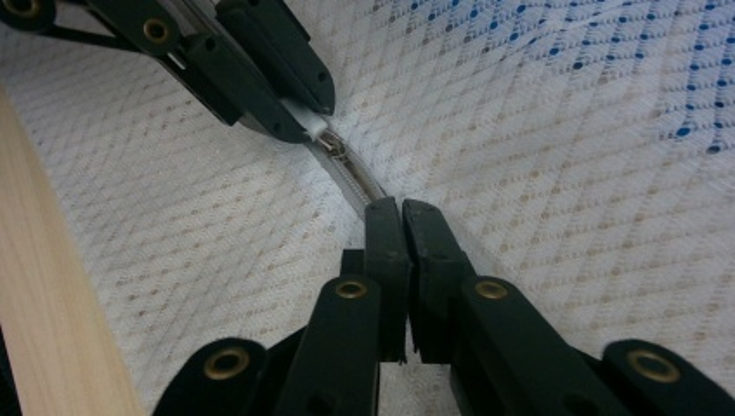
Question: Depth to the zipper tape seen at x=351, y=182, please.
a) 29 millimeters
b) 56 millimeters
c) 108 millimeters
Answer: c

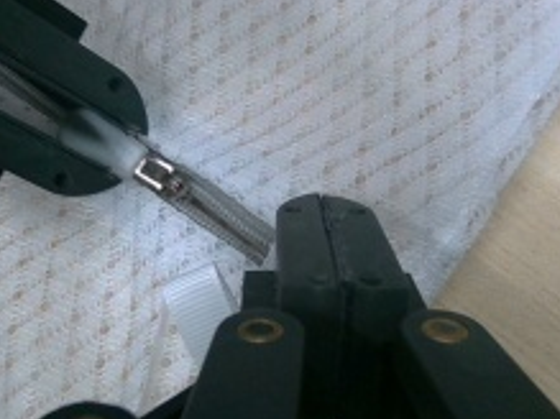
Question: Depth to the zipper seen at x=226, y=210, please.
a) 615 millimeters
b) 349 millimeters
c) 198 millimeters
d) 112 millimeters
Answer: d

